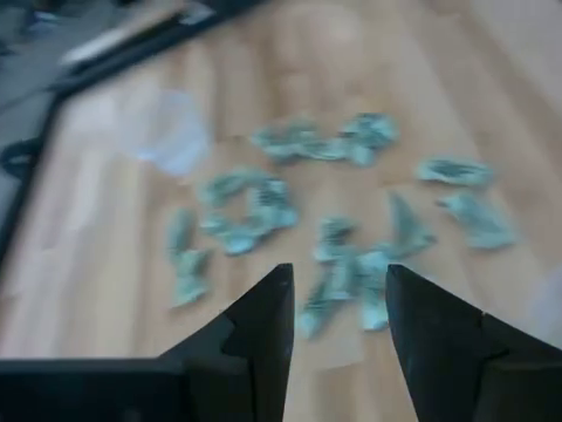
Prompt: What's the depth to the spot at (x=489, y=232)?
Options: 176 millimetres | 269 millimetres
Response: 269 millimetres

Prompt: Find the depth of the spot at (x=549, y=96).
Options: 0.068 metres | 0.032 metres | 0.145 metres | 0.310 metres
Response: 0.310 metres

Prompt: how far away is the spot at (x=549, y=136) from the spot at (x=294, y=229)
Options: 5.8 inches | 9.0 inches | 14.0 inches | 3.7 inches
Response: 9.0 inches

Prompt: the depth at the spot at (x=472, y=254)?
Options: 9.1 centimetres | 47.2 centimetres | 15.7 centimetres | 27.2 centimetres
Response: 27.2 centimetres

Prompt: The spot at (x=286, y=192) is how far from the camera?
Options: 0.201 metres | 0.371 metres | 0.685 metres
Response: 0.371 metres

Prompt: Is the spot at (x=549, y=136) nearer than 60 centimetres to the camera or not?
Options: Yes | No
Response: Yes

